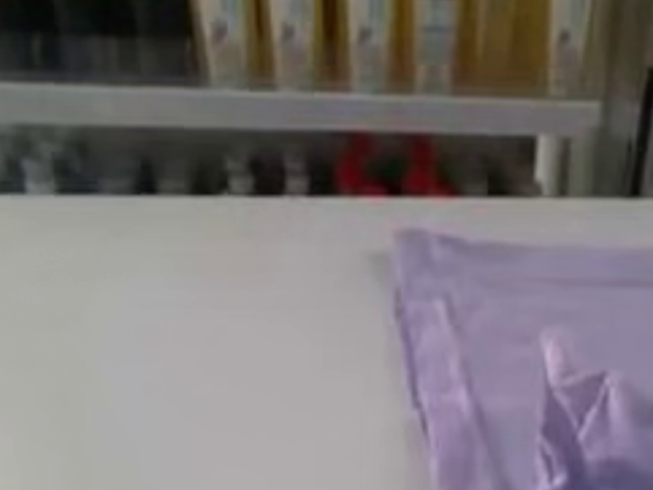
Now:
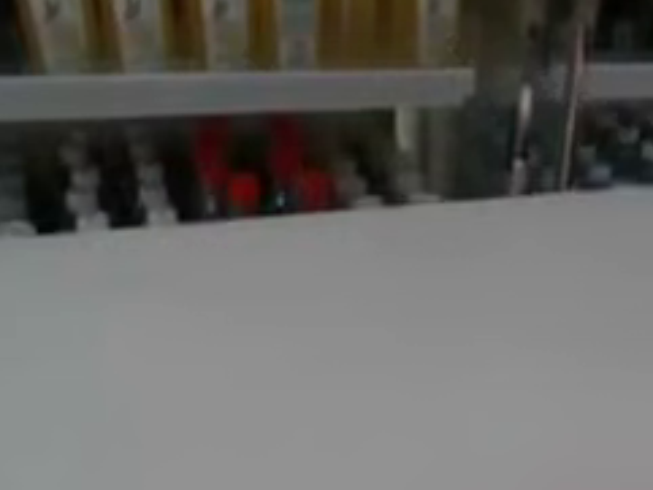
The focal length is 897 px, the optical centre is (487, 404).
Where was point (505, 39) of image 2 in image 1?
[629, 76]
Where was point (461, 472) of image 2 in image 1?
[399, 403]
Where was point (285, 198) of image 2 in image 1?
hidden
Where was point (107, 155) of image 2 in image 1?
[264, 167]
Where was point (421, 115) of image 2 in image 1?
[562, 147]
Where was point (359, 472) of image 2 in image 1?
[309, 392]
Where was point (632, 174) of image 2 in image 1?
out of view
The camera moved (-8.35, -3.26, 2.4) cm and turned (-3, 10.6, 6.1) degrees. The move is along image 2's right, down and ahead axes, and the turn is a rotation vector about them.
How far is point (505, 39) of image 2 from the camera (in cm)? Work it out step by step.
In image 1: (629, 76)
Lens distortion: small
Without the rotation = (629, 76) rotated by (3, -10.6, -6.1) degrees = (425, 20)
Disparity in x = 425 - 505 = -80 px
Pixels from centre = 425 - 487 = -62 px
Depth = (focal length * move right - pixels from centre * move ahead) / disparity = (897 * (-8.35) - (-62) * 2.4) / (-80) = (-7489.95 - (-148.8)) / (-80) = -7341.15 / (-80) = 91.8 cm
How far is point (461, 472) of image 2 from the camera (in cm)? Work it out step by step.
In image 1: (399, 403)
Lens distortion: small
Without the rotation = (399, 403) rotated by (3, -10.6, -6.1) degrees = (224, 374)
Disparity in x = 224 - 461 = -237 px
Pixels from centre = 224 - 487 = -263 px
Depth = (focal length * move right - pixels from centre * move ahead) / disparity = (897 * (-8.35) - (-263) * 2.4) / (-237) = (-7489.95 - (-631.2)) / (-237) = -6858.75 / (-237) = 28.9 cm
